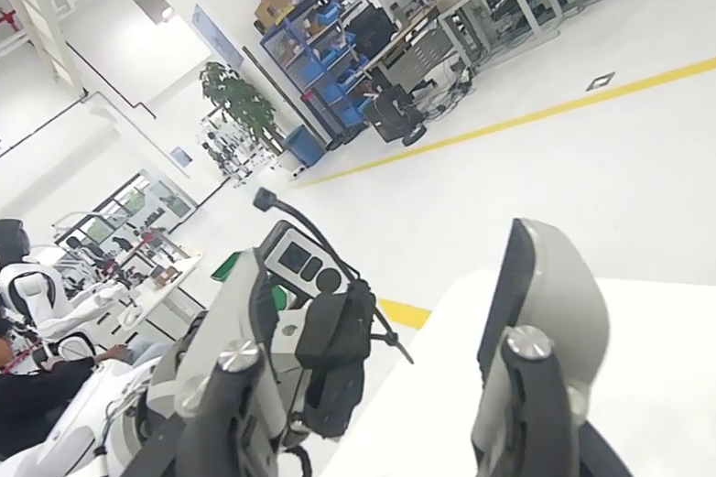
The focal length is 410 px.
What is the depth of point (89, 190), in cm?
566.8
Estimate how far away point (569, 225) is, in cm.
161.3
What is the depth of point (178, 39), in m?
6.077
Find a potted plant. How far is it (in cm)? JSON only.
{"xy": [225, 87], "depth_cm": 519.8}
